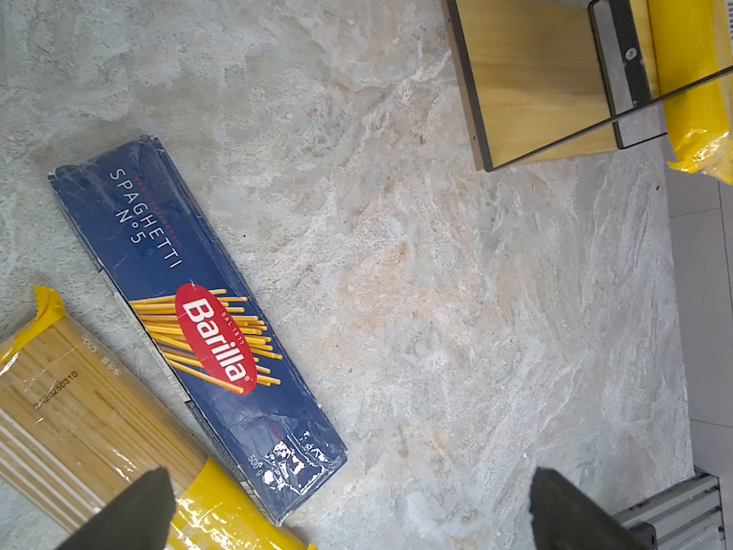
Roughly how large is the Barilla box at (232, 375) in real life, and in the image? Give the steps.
True span ≈ 26.9 cm
Edge pixels: (99, 156), (307, 498)
Apparent span = √((307 - 99)² + (498 - 156)²) = 400 px
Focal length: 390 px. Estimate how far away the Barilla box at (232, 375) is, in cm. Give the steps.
Distance = focal length · true span / apparent span = 390 · 26.9 / 400 = 26.2 cm
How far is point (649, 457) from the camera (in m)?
0.579
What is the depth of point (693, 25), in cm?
29.0
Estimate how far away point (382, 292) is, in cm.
38.3
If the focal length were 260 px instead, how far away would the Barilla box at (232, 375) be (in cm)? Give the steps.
Distance = focal length · true span / apparent span = 260 · 26.9 / 400 = 17.5 cm
